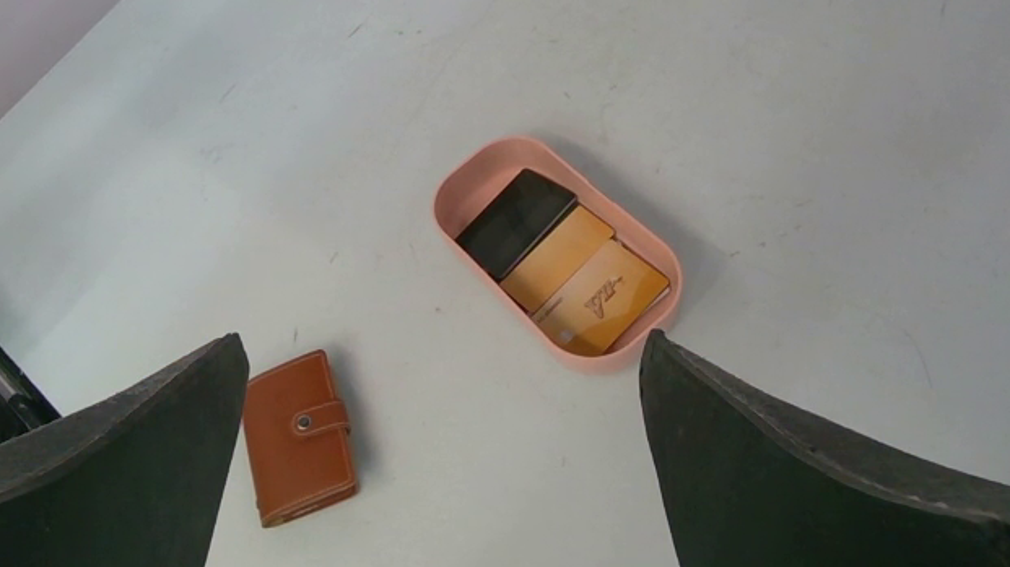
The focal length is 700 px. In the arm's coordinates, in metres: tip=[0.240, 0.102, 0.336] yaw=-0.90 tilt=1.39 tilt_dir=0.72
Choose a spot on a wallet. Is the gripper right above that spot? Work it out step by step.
Wallet: pixel (296, 424)
Spot straight below the gripper: (580, 541)
Error right in the image ≈ -0.184 m
Error up in the image ≈ 0.078 m
Image right, in the arm's axes = (cos(yaw), sin(yaw)) = (cos(-0.90), sin(-0.90)) = (0.622, -0.783)
Image up, in the arm's axes = (-sin(yaw), cos(yaw)) = (0.783, 0.622)
Move = error right * image right + error up * image up = -0.184 * (0.622, -0.783) + 0.078 * (0.783, 0.622) = (-0.053, 0.193) m
Goal = tip + move = (0.240, 0.102) + (-0.053, 0.193) = (0.187, 0.295) m
Length of the move = sqrt((-0.053)^2 + 0.193^2) = 0.200 m
Lined up (within 0.02 m)? 0.200 >= 0.02, so no
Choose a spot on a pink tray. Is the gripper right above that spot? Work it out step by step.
Pink tray: pixel (483, 174)
Spot straight below the gripper: (580, 541)
Error right in the image ≈ -0.048 m
Error up in the image ≈ 0.266 m
Image right, in the arm's axes = (cos(yaw), sin(yaw)) = (cos(-0.90), sin(-0.90)) = (0.622, -0.783)
Image up, in the arm's axes = (-sin(yaw), cos(yaw)) = (0.783, 0.622)
Move = error right * image right + error up * image up = -0.048 * (0.622, -0.783) + 0.266 * (0.783, 0.622) = (0.178, 0.203) m
Goal = tip + move = (0.240, 0.102) + (0.178, 0.203) = (0.418, 0.305) m
Length of the move = sqrt(0.178^2 + 0.203^2) = 0.270 m
Lined up (within 0.02 m)? 0.270 >= 0.02, so no
